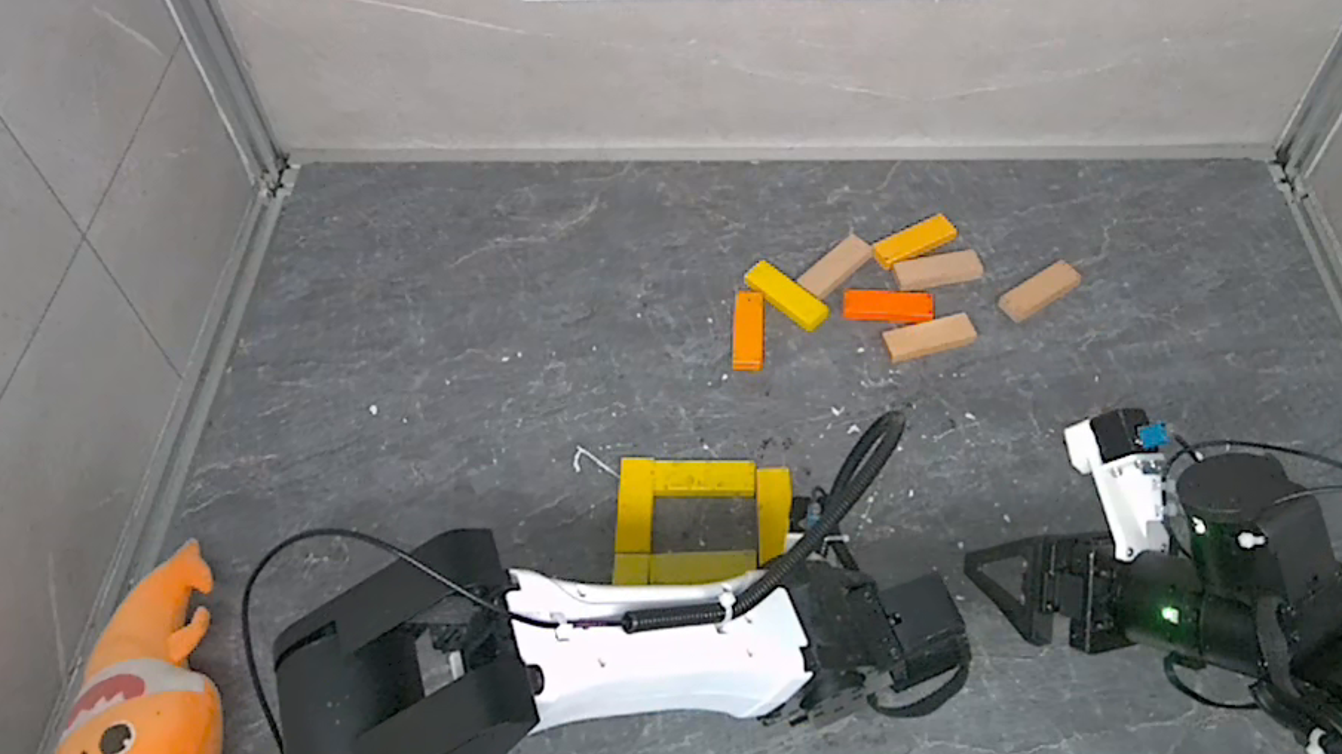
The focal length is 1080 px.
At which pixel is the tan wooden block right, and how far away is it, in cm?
(1026, 297), 109.9 cm
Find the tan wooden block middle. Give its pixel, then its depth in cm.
(962, 266), 112.8 cm
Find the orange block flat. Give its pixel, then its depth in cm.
(855, 305), 109.7 cm
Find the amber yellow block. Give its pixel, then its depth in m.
(935, 230), 1.154 m
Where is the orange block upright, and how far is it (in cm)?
(748, 307), 108.4 cm
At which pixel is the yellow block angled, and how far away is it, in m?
(780, 290), 1.103 m
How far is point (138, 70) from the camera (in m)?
1.041
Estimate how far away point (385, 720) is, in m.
0.467
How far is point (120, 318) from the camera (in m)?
0.996
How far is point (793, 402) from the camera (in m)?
1.030
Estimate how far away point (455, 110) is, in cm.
122.5
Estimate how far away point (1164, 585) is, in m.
0.644
